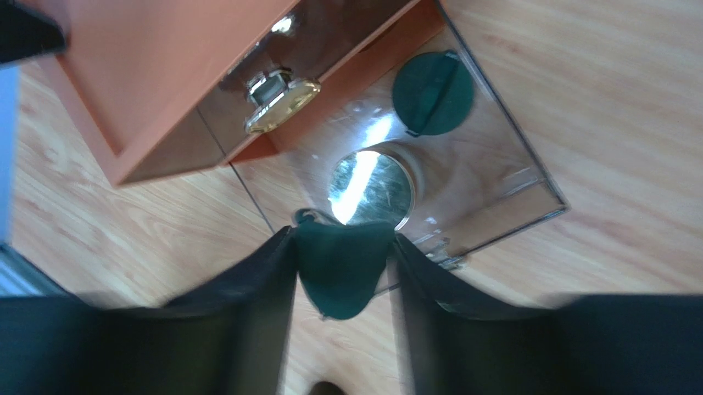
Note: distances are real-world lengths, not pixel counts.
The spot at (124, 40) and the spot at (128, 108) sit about 2.7 cm from each other.
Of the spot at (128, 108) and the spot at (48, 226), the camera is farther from the spot at (48, 226).
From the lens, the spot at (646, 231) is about 21.3 cm away.
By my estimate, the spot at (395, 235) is 13.9 cm from the camera.
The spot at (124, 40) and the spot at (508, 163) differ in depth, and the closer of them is the spot at (124, 40).
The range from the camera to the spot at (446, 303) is 7.4 cm.
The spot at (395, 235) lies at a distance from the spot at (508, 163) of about 13.4 cm.
